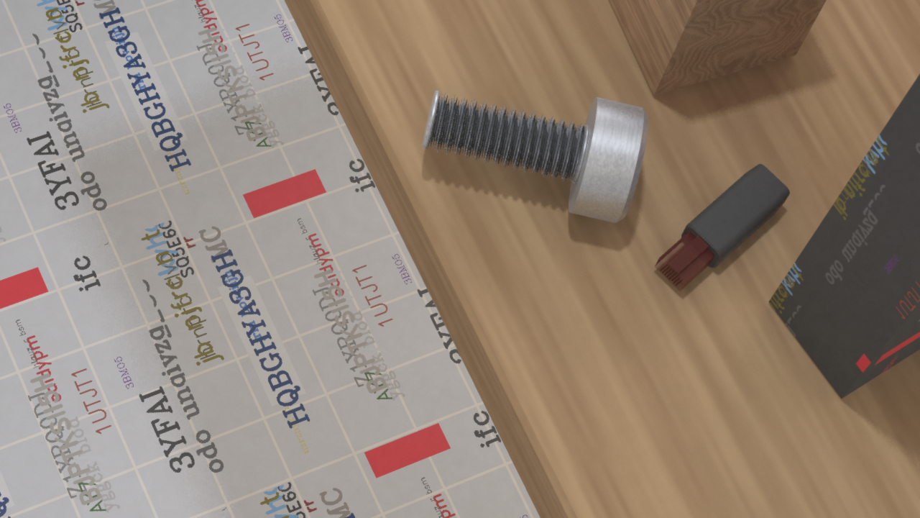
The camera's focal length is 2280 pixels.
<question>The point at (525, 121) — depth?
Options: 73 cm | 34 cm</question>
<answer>73 cm</answer>
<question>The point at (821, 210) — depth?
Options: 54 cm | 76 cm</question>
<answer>76 cm</answer>
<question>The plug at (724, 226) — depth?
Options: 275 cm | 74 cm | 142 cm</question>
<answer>74 cm</answer>
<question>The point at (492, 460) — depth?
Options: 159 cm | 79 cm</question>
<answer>159 cm</answer>
